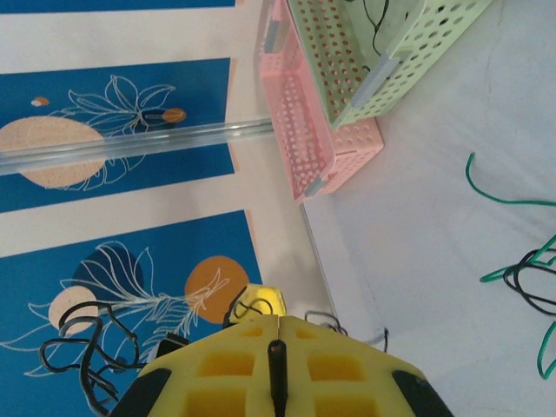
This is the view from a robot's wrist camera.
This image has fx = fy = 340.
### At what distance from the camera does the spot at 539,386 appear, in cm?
31.1 cm

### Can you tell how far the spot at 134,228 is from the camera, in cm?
85.1 cm

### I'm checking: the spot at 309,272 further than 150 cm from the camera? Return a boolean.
False

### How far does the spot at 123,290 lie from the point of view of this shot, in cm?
79.9 cm

